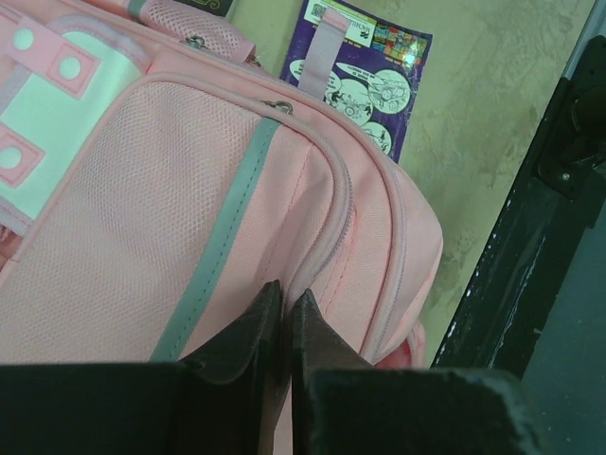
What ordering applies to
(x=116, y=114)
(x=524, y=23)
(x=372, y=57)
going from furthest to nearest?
1. (x=524, y=23)
2. (x=372, y=57)
3. (x=116, y=114)

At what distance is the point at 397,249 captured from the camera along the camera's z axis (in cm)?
15.3

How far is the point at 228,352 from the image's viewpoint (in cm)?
7.9

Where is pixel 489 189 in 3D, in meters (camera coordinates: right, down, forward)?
(0.203, -0.047, 0.415)

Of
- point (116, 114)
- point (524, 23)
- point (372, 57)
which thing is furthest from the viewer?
point (524, 23)

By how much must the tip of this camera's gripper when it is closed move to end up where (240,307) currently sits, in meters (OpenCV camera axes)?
(-0.021, 0.008, 0.007)

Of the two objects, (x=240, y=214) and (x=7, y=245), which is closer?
(x=240, y=214)

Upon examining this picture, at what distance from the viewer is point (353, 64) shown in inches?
13.99

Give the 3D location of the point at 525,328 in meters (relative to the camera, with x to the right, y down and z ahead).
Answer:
(0.248, 0.112, 0.420)

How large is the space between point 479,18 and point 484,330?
1.148ft

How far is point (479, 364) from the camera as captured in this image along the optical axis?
40.5 cm

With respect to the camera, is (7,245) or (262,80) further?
(7,245)

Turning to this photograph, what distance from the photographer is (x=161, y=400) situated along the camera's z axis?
1.21 inches

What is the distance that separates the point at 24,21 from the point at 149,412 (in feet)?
0.84

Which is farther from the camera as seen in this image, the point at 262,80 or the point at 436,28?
the point at 436,28

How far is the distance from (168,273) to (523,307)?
407 millimetres

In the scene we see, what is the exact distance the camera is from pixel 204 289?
157mm

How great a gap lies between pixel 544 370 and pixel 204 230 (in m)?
0.45

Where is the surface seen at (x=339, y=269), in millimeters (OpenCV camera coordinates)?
(13, 16, 154)

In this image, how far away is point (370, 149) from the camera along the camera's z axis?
0.16 metres

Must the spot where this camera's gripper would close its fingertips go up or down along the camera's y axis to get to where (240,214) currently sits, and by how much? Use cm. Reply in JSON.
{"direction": "up", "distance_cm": 3.1}

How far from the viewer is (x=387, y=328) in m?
0.16

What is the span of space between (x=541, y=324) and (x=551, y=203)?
143 millimetres

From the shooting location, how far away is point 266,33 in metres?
0.35

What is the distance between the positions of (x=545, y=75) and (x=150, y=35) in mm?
450

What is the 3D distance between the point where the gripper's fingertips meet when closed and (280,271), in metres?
0.009

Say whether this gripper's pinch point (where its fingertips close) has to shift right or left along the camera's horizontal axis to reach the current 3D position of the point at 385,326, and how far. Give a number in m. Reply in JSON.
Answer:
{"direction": "right", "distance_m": 0.040}
